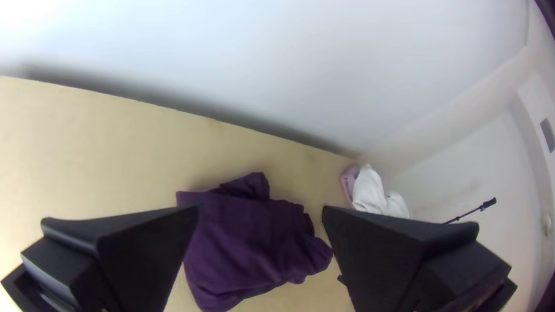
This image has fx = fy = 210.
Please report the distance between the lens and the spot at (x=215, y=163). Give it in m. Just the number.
0.387
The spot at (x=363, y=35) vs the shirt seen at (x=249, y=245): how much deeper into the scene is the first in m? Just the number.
0.126
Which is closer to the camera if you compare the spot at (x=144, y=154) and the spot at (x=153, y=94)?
spot at (x=144, y=154)
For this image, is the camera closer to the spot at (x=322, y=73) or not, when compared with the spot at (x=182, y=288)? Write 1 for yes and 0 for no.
0
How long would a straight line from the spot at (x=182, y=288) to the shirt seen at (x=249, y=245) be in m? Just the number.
0.126
